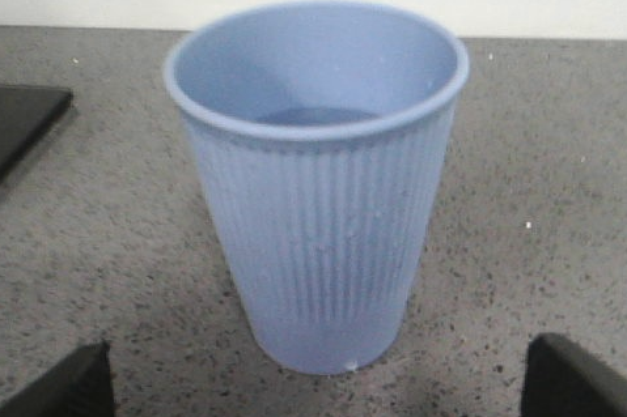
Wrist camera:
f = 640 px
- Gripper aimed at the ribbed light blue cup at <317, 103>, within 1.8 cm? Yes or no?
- no
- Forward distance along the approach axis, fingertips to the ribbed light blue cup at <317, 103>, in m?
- ~0.112 m
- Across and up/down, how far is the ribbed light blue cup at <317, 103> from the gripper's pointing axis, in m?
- 0.001 m left; 0.030 m up
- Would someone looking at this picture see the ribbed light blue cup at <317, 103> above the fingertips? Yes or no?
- yes
